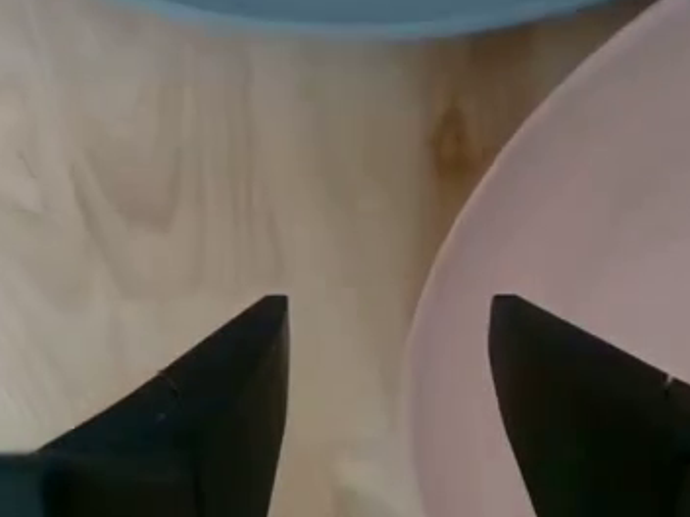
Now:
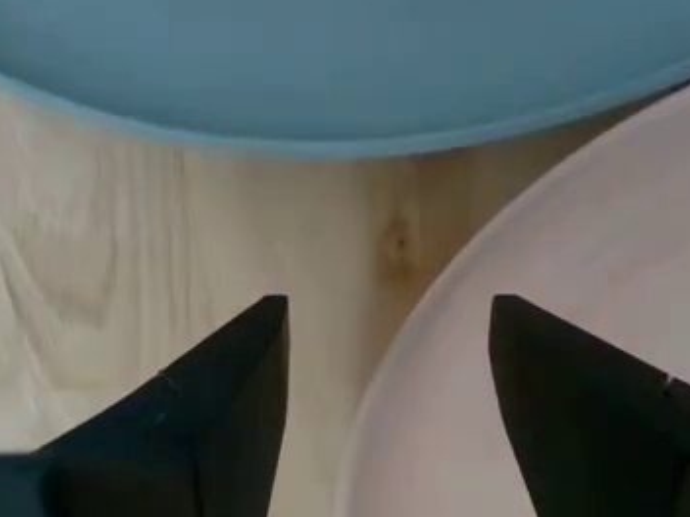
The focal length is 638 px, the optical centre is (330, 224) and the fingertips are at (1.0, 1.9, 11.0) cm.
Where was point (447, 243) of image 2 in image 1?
[501, 132]
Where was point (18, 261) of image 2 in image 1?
[87, 171]
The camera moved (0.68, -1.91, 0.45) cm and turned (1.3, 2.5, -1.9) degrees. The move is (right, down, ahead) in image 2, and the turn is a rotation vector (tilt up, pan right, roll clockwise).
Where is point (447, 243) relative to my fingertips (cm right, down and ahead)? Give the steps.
In image 1: (501, 132)
Lens distortion: small
Without the rotation = (501, 132) rotated by (-1.3, -2.5, 1.9) degrees = (474, 153)
Shift in y = 153 - 243 = -90 px
Pixels from centre = 153 - 224 = -71 px
Depth = (focal length × move down - pixels from centre × move ahead) / shift = (638 × (-1.91) - (-71) × 0.45) / (-90) = (-1218.58 - (-31.95)) / (-90) = -1186.63 / (-90) = 13.2 cm
Right of the camera = (x - centre x) × depth / focal length = (447 - 330) × 13.2 / 638 = 2.4 cm
Down from the camera = (y - centre y) × depth / focal length = (243 - 224) × 13.2 / 638 = 0.4 cm
From the fingertips = (right, down, depth) - fingertips = (2.4, 0.4, 13.2) - (1.0, 1.9, 11.0) = (1.4, -1.5, 2.2) cm
Between the fingers? no
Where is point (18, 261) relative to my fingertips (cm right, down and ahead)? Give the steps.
In image 1: (87, 171)
Lens distortion: small
Without the rotation = (87, 171) rotated by (-1.3, -2.5, 1.9) degrees = (57, 176)
Shift in y = 176 - 261 = -85 px
Pixels from centre = 176 - 224 = -48 px
Depth = (focal length × move down - pixels from centre × move ahead) / shift = (638 × (-1.91) - (-48) × 0.45) / (-85) = (-1218.58 - (-21.6)) / (-85) = -1196.98 / (-85) = 14.1 cm
Right of the camera = (x - centre x) × depth / focal length = (18 - 330) × 14.1 / 638 = -6.9 cm
Down from the camera = (y - centre y) × depth / focal length = (261 - 224) × 14.1 / 638 = 0.8 cm
From the fingertips = (right, down, depth) - fingertips = (-6.9, 0.8, 14.1) - (1.0, 1.9, 11.0) = (-7.9, -1.1, 3.1) cm
Between the fingers? no
